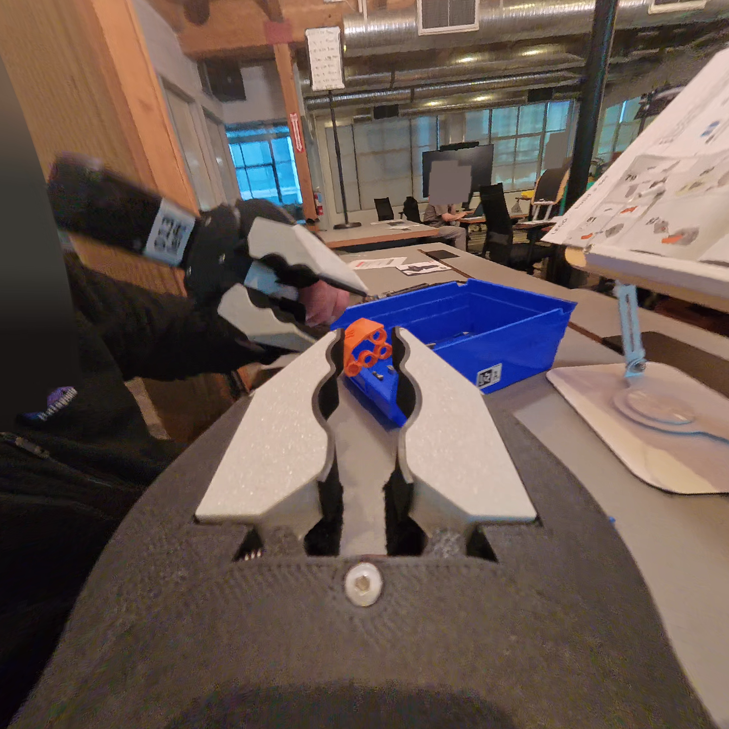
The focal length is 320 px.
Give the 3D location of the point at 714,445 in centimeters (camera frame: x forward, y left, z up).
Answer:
(31.6, -34.8, -8.0)

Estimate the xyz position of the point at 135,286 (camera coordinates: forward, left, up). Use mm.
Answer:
(410, 291, 99)

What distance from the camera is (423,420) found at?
0.09 m

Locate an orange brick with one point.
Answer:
[364,346]

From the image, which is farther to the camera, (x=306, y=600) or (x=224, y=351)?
(x=224, y=351)

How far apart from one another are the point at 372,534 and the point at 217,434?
239 millimetres

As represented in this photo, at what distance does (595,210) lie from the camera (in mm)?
420

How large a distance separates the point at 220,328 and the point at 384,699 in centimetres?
21.4

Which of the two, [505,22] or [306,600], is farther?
[505,22]

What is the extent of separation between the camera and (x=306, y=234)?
0.19 metres

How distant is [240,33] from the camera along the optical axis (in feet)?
12.78

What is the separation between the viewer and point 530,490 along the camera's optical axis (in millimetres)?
68

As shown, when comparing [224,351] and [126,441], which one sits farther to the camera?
[224,351]

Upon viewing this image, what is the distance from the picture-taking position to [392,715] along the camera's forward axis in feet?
0.13

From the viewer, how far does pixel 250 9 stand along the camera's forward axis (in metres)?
3.81

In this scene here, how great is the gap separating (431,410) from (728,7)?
7.12 m

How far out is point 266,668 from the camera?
0.04 m

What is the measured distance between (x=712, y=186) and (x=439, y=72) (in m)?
6.37
